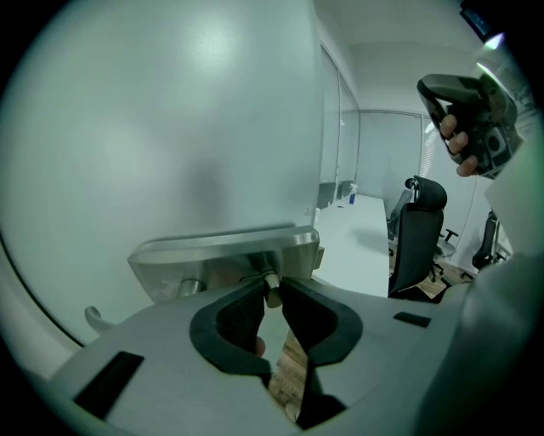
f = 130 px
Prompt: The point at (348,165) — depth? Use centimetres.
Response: ~150.8 cm.

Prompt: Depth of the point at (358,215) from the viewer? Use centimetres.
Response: ~101.1 cm.

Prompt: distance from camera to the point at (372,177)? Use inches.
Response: ~70.3 in.

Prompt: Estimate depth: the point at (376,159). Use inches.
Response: ~66.3 in.

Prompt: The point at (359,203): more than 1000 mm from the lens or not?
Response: Yes.

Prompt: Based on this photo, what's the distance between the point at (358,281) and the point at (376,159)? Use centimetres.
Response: ~222.0 cm.

